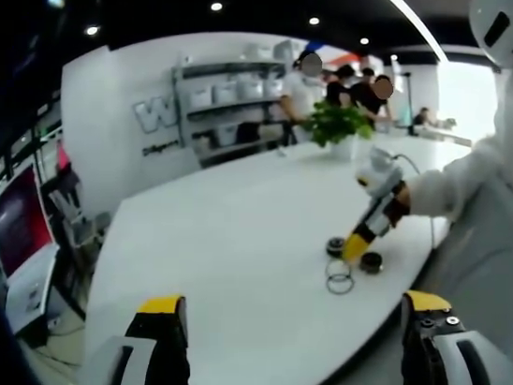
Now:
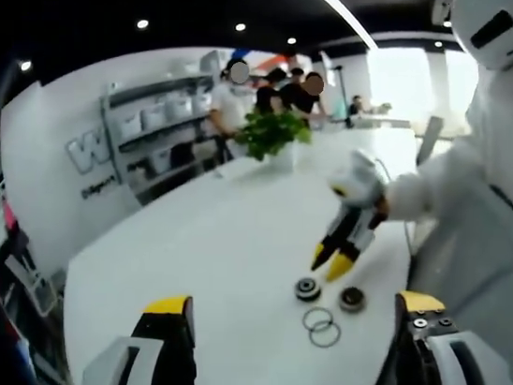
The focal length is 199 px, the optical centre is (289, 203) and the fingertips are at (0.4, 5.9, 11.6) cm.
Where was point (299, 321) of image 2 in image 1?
[321, 271]
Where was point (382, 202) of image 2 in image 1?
[400, 191]
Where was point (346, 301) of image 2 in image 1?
[365, 261]
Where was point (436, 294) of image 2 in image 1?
[445, 286]
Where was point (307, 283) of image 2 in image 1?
[338, 241]
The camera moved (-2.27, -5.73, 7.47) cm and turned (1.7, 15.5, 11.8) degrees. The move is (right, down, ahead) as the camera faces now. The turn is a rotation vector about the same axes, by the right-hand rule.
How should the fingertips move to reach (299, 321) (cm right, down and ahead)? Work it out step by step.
Same point in image 1: (321, 271)
Lens distortion: too large to triangulate
Estimated depth ≈ 26.4 cm
Right of the camera ≈ 1.4 cm
Down from the camera ≈ 18.0 cm
From the fingertips = (right, down, depth) - fingertips = (1.4, 18.0, 26.4) - (0.4, 5.9, 11.6) = (1.0, 12.1, 14.8) cm
If I closed now, would that point be between the fingertips? no
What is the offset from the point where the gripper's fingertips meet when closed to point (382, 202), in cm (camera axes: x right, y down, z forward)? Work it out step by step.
Same point in image 1: (400, 191)
Lens distortion: too large to triangulate
Estimated depth ≈ 28.3 cm
Right of the camera ≈ 14.3 cm
Down from the camera ≈ -0.1 cm
From the fingertips = (right, down, depth) - fingertips = (14.3, -0.1, 28.3) - (0.4, 5.9, 11.6) = (13.9, -6.0, 16.7) cm
If I closed now, would that point be between the fingertips? no
